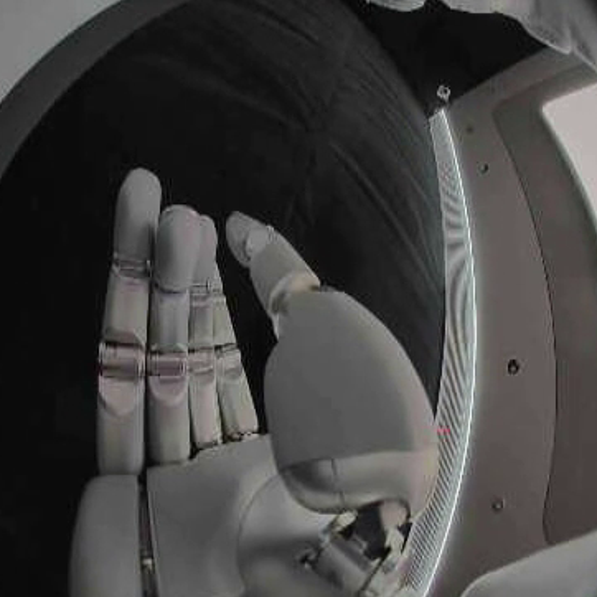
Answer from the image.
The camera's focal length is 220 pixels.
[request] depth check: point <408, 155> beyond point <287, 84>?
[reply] Yes
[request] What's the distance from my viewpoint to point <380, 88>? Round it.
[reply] Roughly 1.5 metres.
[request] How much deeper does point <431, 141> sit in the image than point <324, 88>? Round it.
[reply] By about 1.2 metres.
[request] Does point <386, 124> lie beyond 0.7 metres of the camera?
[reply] Yes
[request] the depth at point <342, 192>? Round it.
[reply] Looks like 1.0 metres.
